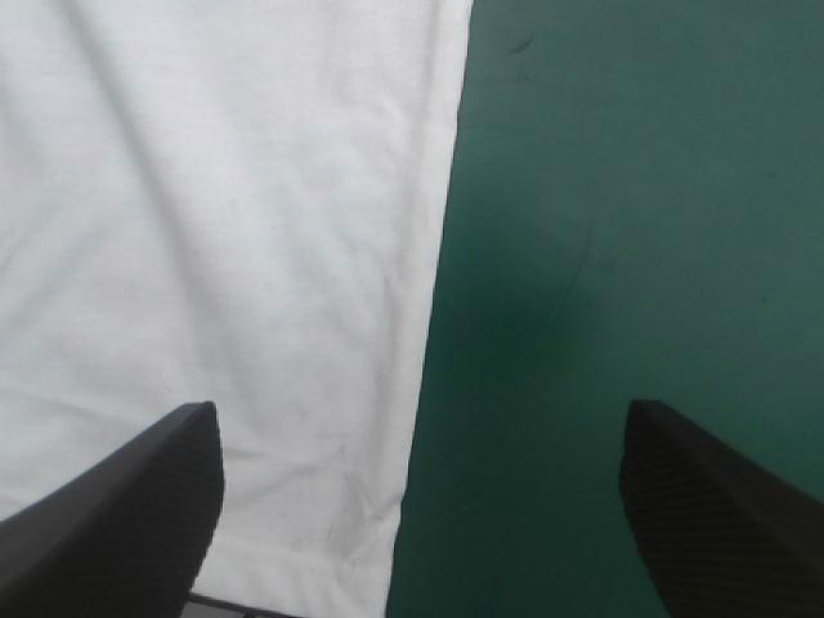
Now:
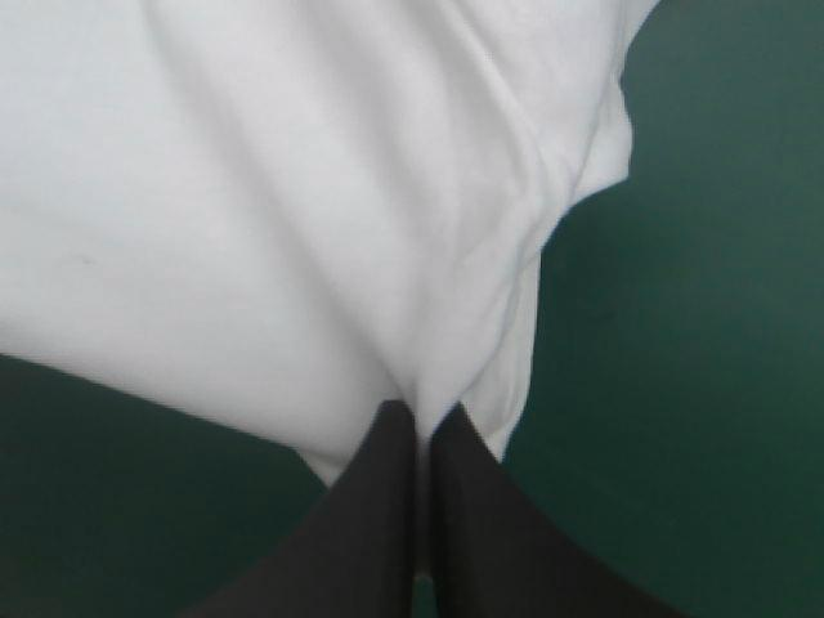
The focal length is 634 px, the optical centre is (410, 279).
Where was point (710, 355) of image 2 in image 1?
[628, 66]
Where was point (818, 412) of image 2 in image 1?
[735, 111]
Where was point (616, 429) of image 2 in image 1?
[547, 160]
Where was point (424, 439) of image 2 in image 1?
on the gripper
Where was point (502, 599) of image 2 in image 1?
on the gripper
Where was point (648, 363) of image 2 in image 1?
[571, 83]
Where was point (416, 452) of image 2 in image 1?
on the gripper
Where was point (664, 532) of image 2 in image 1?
[606, 268]
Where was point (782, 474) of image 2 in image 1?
[711, 183]
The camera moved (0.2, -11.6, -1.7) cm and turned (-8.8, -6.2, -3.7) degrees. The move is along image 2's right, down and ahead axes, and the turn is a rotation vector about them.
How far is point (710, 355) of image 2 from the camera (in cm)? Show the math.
Match in image 1: (628, 66)
Lens distortion: small
Corrected for the turn = (628, 66) rotated by (8.8, 6.2, 3.7) degrees = (745, -44)
Shift in y = -44 - 355 = -399 px
Pixels from centre = -44 - 279 = -323 px
Depth = (focal length × move down - pixels from centre × move ahead) / shift = (634 × (-11.6) - (-323) × (-1.7)) / (-399) = (-7354.4 - 549.1) / (-399) = -7903.5 / (-399) = 19.8 cm
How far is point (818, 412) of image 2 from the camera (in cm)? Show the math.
Match in image 1: (735, 111)
Lens distortion: small
Corrected for the turn = (735, 111) rotated by (8.8, 6.2, 3.7) degrees = (864, 13)
Shift in y = 13 - 412 = -399 px
Pixels from centre = 13 - 279 = -266 px
Depth = (focal length × move down - pixels from centre × move ahead) / shift = (634 × (-11.6) - (-266) × (-1.7)) / (-399) = (-7354.4 - 452.2) / (-399) = -7806.6 / (-399) = 19.6 cm
